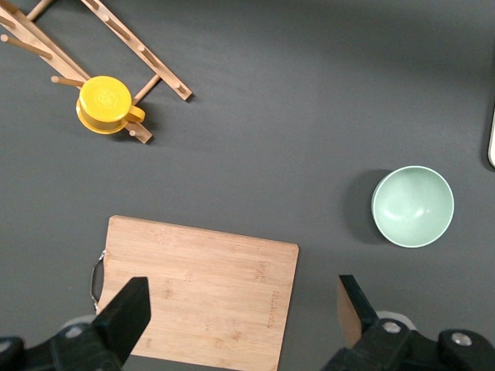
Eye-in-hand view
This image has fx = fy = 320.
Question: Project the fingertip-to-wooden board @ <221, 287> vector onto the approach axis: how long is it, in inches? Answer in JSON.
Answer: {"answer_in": 15.3}

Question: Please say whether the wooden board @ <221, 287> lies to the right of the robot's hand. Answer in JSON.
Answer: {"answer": false}

